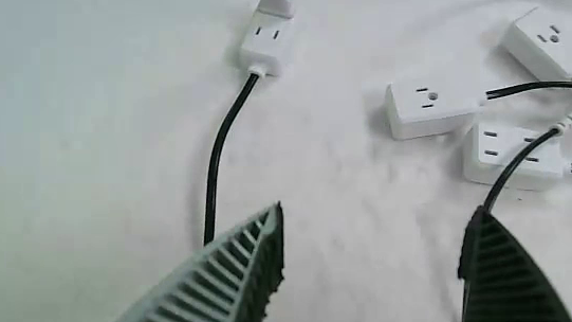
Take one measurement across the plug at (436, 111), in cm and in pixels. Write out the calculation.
True size ≈ 3.1 cm
Endpoints: (432, 80), (440, 133)
Apparent size = √((440 − 432)² + (133 − 80)²) = 54 px
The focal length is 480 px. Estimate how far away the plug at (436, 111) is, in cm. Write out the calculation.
Depth = focal length × true size ÷ apparent size = 480 × 3.1 ÷ 54 = 27.6 cm
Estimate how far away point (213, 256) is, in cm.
10.2
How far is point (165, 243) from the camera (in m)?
0.259
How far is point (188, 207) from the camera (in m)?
0.269
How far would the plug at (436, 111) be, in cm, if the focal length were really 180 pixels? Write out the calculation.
Depth = focal length × true size ÷ apparent size = 180 × 3.1 ÷ 54 = 10.3 cm
